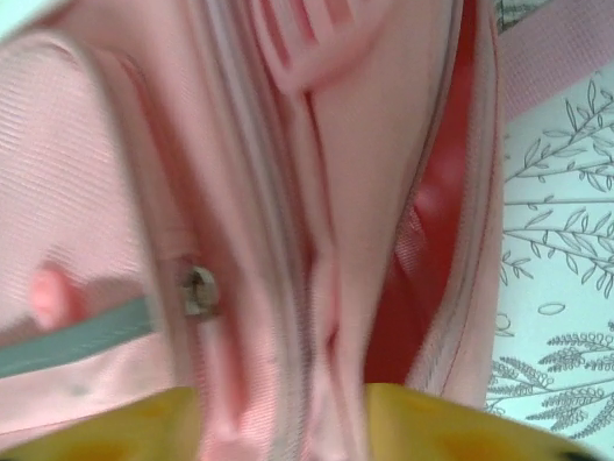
Along the direction of approach, how far does the pink fabric at (593, 23) lie ahead of the tips in mm?

79 millimeters from the fingertips.

In the tool frame, what's the up-or-down component of the offset to the pink fabric at (593, 23) from the tool axis in mm?

You need 72 millimeters up.

